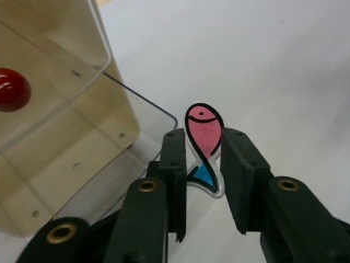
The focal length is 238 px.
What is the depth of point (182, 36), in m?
0.339
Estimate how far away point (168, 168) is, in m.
0.076
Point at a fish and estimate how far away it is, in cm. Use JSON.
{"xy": [204, 144], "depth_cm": 9.5}
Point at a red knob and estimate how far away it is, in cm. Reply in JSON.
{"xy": [4, 89], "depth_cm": 9.0}
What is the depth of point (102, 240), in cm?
6.2
